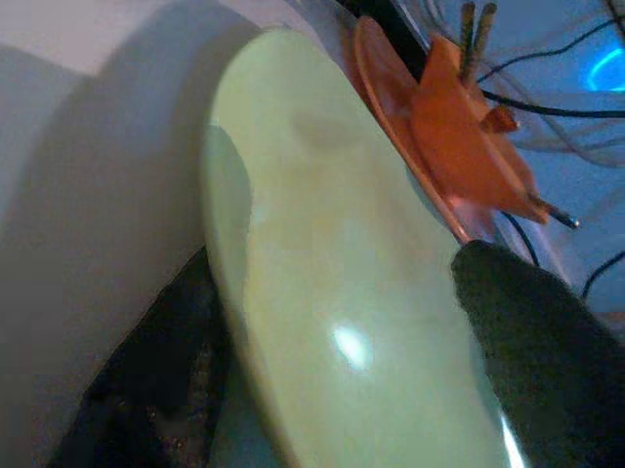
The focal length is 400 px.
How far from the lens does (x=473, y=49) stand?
22.5 cm

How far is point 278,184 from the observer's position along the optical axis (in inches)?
5.12

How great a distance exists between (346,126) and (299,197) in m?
0.07

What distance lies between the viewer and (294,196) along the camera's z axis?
137 millimetres

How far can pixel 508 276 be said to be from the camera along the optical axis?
8.3 cm

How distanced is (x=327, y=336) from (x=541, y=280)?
66 millimetres

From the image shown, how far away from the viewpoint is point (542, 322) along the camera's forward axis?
2.78 inches

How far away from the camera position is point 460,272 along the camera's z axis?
0.324 feet

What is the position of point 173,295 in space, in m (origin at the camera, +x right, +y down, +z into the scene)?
(-0.025, 0.010, 0.070)

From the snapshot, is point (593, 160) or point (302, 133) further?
point (593, 160)

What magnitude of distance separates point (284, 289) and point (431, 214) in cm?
14.6

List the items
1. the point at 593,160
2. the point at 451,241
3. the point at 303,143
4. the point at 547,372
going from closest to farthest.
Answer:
the point at 547,372 < the point at 303,143 < the point at 451,241 < the point at 593,160

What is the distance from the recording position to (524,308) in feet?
0.25

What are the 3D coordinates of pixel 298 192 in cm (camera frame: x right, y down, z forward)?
(-0.6, -1.5, 13.9)

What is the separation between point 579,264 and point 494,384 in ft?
1.71

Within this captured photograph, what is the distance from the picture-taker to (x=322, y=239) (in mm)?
143

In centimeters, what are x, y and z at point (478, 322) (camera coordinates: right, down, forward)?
(3.7, 2.0, 9.1)

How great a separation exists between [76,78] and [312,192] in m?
0.08

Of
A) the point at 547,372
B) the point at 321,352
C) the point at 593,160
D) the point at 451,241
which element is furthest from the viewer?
the point at 593,160

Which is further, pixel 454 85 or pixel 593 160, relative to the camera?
pixel 593 160

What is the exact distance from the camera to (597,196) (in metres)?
0.47

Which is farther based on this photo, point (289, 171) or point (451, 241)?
point (451, 241)
